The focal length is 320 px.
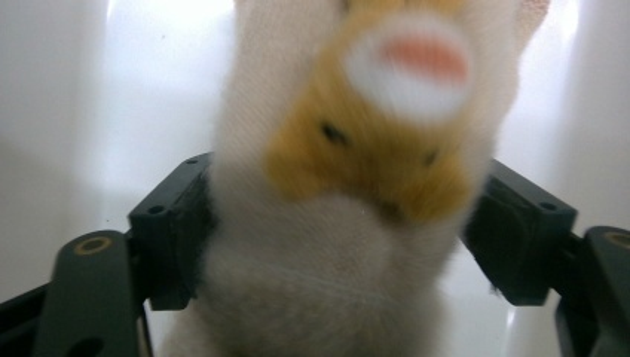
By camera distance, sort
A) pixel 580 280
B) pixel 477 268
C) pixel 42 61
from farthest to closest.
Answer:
pixel 477 268, pixel 42 61, pixel 580 280

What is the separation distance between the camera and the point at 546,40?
0.418 feet

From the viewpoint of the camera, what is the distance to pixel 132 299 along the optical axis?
5.4 cm

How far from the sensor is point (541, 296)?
0.246 feet

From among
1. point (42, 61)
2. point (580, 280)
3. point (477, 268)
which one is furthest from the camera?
point (477, 268)

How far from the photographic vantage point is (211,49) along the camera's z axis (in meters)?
0.108

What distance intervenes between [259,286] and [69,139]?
0.079 metres

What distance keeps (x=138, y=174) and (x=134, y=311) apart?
0.068 meters

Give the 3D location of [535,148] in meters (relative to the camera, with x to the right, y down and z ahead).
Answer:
(0.091, -0.012, 0.131)

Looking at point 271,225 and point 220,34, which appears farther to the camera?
point 220,34

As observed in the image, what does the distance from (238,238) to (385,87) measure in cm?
5.1

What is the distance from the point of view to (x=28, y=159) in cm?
9.7

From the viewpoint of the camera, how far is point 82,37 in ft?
0.328

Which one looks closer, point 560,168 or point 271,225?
point 271,225

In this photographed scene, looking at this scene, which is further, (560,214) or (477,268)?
(477,268)

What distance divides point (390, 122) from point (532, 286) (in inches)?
1.98

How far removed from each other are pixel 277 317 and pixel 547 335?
0.139 metres

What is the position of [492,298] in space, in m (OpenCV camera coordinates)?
(0.075, 0.050, 0.133)

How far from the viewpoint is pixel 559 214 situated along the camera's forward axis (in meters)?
0.069

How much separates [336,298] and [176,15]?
10.1 cm

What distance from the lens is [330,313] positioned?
76mm

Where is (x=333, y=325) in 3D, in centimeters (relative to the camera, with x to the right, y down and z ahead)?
(0.5, 3.5, 7.6)

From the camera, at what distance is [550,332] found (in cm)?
14.4
